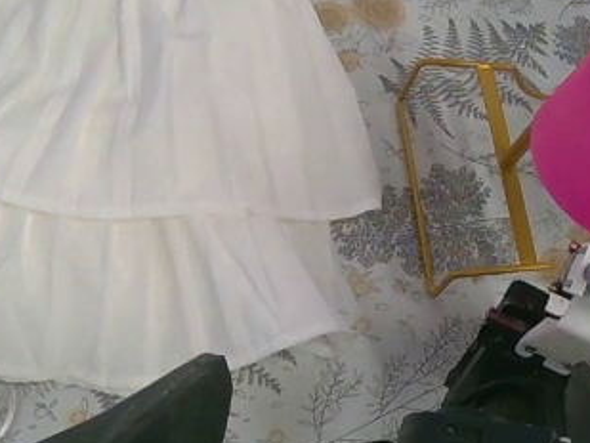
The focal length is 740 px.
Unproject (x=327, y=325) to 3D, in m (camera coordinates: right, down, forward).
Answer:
(0.018, 0.056, 0.400)

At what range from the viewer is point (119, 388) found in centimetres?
42.1

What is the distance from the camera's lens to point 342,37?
561 millimetres

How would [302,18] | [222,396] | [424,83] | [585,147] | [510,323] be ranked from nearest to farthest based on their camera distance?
1. [222,396]
2. [585,147]
3. [510,323]
4. [302,18]
5. [424,83]

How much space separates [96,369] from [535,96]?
35.8 cm

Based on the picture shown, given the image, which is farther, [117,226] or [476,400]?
[117,226]

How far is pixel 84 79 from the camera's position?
0.47 metres

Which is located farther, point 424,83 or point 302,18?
point 424,83

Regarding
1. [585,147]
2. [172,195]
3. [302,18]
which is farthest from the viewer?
[302,18]

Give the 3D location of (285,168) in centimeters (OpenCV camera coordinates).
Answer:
(-0.5, -3.2, 46.6)

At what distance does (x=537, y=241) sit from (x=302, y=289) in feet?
0.62

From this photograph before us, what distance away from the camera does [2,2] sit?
1.611ft

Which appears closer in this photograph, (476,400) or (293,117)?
(476,400)

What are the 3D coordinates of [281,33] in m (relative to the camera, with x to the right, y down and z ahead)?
(-0.007, -0.119, 0.492)

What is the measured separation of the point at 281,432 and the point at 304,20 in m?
0.26

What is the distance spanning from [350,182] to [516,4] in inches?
9.29

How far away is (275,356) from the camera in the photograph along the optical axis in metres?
0.45

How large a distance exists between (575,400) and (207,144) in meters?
0.34

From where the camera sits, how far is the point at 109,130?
1.485 feet

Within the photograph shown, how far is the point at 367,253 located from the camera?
19.19 inches

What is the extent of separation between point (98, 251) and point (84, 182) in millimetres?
40

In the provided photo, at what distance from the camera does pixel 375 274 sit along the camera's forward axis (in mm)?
481

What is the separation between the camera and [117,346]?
1.391ft
